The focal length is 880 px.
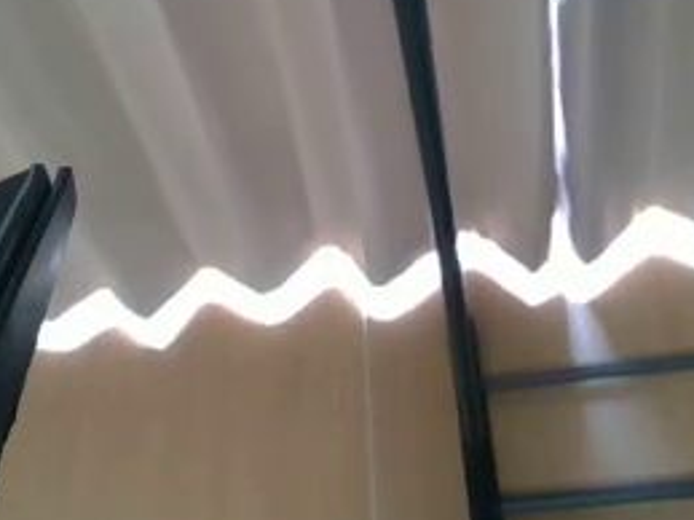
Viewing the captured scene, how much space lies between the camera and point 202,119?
1068 millimetres

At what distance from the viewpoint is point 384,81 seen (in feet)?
3.278

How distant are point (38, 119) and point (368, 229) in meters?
0.453

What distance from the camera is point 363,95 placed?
1.015 m

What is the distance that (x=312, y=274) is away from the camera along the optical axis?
4.353 feet

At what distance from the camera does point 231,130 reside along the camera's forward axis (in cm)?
108.9

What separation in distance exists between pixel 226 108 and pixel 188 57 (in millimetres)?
87

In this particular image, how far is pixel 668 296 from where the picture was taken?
3.974 ft

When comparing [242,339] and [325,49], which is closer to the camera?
[325,49]

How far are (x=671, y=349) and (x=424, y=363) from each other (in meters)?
0.329

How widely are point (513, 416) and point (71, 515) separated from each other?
62.3cm

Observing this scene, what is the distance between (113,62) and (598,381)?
29.13 inches

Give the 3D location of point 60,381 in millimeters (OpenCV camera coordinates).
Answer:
(-450, 190, 1357)

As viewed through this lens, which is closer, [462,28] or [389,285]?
[462,28]

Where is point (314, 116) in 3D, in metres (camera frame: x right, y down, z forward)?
(-0.041, -0.177, 1.060)

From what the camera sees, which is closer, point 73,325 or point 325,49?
point 325,49

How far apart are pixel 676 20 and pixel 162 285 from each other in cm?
81.9

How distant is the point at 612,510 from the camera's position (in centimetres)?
107.4

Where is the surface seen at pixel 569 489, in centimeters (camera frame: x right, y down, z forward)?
(27.4, 28.3, 109.7)

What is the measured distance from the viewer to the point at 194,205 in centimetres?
120.3

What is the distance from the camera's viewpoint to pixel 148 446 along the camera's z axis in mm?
1258
